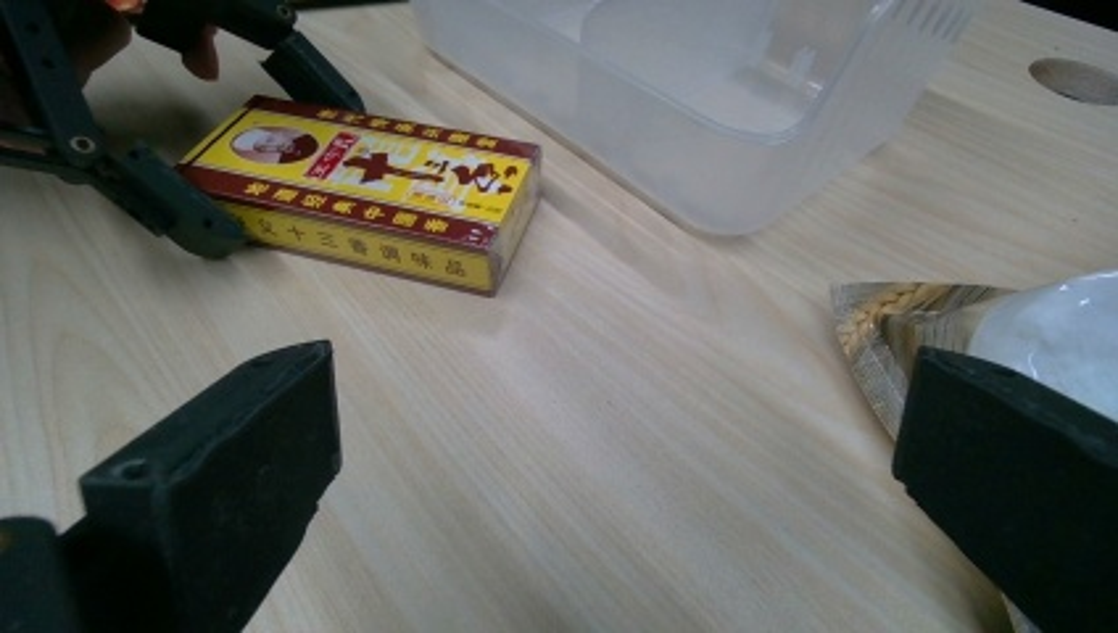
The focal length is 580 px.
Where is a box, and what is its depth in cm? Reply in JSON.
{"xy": [375, 191], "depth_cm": 19.4}
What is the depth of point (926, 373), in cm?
8.1
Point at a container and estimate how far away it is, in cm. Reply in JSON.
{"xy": [723, 98], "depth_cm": 28.0}
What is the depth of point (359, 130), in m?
0.215
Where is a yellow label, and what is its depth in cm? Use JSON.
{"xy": [412, 257], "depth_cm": 19.0}
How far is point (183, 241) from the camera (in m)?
0.189
